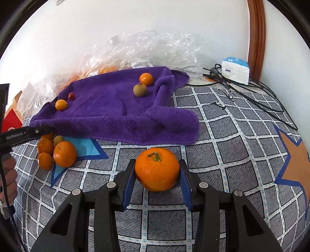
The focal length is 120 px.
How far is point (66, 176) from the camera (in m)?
0.127
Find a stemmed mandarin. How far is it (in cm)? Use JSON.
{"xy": [157, 170], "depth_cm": 9.2}
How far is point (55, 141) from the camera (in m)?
0.151
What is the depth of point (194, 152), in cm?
13.8
